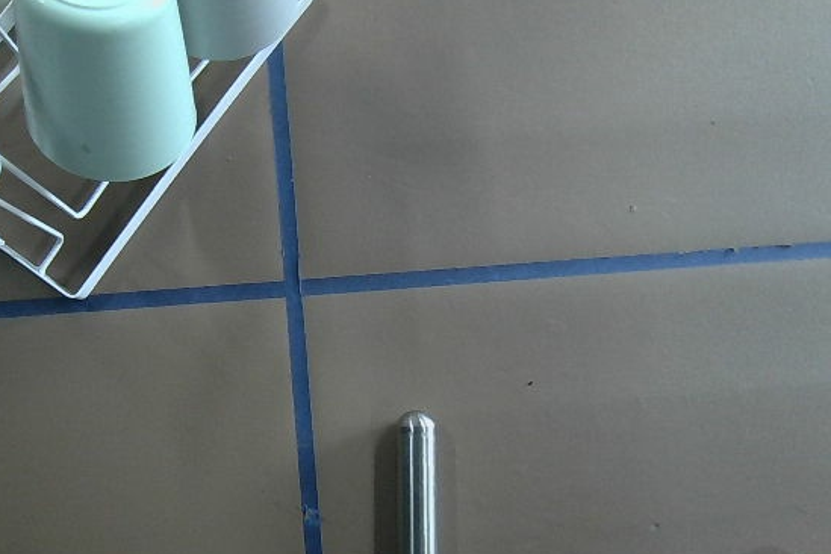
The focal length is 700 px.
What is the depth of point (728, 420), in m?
0.423
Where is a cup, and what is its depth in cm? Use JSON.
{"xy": [109, 106], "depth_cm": 28.5}
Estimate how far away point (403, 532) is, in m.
0.404
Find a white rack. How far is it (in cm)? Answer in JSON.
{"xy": [71, 212], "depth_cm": 38.7}
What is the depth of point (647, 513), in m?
0.421
